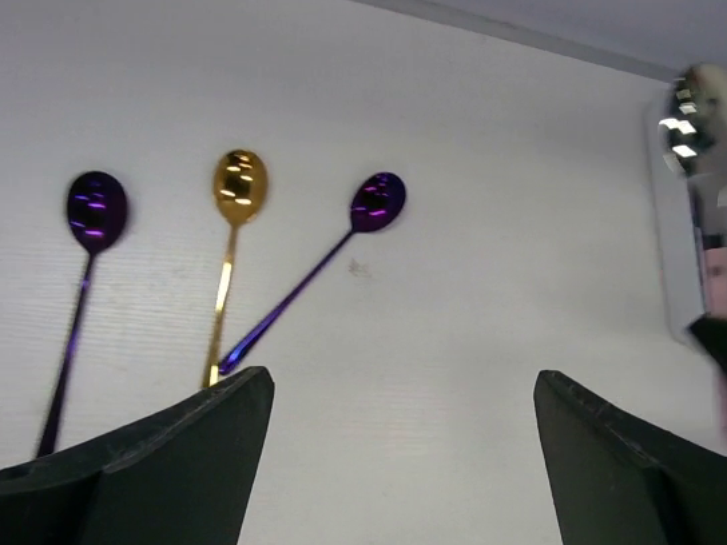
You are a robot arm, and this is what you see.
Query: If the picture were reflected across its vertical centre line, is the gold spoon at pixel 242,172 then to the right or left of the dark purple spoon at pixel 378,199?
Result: right
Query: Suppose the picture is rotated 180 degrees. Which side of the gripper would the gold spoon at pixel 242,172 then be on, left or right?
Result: right
